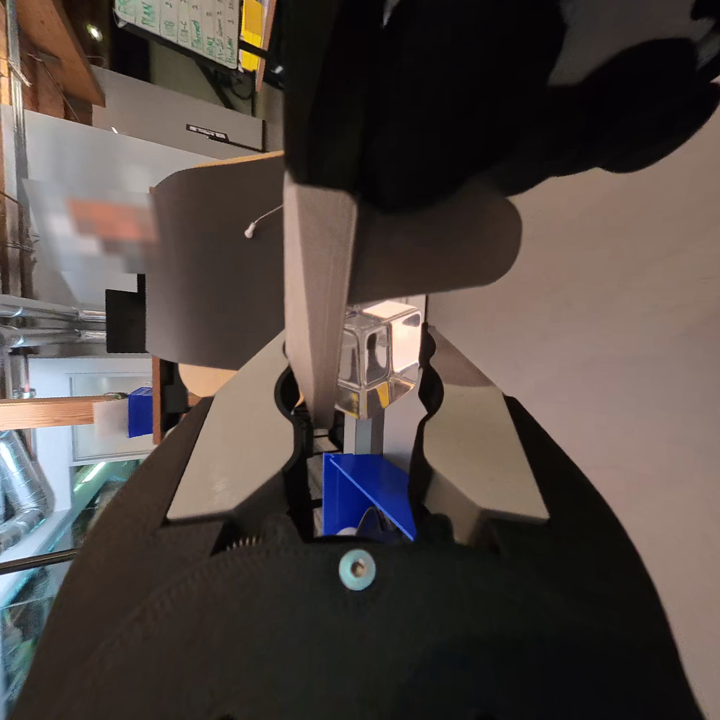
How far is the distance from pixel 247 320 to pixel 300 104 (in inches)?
15.78

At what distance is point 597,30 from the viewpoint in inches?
2.38

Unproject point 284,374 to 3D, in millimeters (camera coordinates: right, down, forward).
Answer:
(-25, 5, 101)

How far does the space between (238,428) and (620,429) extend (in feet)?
0.861

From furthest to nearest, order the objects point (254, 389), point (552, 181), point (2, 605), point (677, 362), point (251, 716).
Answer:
point (2, 605), point (552, 181), point (677, 362), point (254, 389), point (251, 716)

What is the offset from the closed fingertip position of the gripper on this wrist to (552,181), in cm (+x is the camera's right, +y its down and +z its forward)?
(16.7, -14.0, 11.2)

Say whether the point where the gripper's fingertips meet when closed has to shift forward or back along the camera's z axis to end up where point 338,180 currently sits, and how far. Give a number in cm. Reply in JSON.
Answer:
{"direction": "back", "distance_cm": 9.2}

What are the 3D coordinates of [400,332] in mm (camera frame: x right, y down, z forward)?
(16, -10, 116)

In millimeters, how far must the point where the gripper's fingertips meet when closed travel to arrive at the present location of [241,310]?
328

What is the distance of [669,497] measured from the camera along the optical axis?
19.5 centimetres

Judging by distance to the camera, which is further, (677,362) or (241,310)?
(241,310)

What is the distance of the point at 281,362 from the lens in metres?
0.106

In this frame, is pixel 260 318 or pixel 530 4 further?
pixel 260 318

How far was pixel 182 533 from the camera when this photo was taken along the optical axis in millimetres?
58

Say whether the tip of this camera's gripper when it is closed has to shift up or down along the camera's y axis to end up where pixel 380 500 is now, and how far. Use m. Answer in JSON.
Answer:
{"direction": "down", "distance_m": 0.177}

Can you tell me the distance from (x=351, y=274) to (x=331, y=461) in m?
0.451

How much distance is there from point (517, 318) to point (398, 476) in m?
0.277

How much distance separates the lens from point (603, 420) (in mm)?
228

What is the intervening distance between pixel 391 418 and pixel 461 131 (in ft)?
1.549

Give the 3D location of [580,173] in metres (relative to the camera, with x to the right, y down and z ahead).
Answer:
(0.177, -0.150, 0.243)

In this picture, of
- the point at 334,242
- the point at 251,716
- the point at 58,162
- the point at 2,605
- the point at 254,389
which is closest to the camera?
the point at 251,716

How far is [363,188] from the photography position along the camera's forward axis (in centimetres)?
6.5

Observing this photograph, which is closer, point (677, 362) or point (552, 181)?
point (677, 362)

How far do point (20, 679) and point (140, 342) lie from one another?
406.7cm

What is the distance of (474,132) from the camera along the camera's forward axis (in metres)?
0.066

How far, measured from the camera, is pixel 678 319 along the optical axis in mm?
191

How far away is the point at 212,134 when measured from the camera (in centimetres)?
248.3
